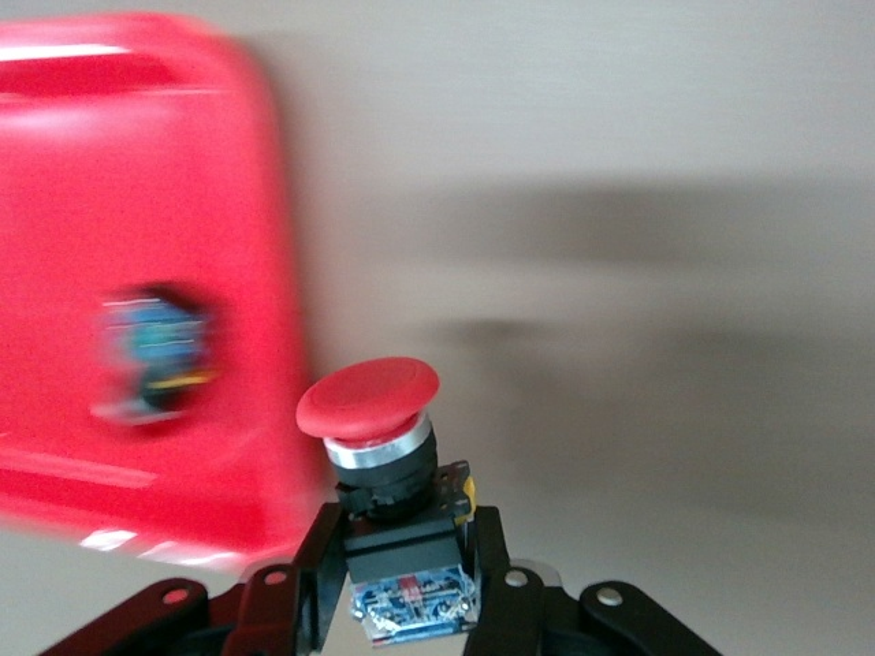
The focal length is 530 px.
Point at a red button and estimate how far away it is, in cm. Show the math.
Location: (369, 399)
Endpoints: (297, 410), (436, 390)
Apparent size = sqrt((436 - 297)^2 + (410 - 390)^2) = 140 px
True size: about 3.9 cm
Depth = focal length * true size / apparent size = 530 * 3.9 / 140 = 14.8 cm
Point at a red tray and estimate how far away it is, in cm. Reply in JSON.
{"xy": [141, 176], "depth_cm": 24.7}
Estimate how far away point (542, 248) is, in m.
0.214
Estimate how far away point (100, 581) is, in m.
0.374
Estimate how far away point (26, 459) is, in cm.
34.1
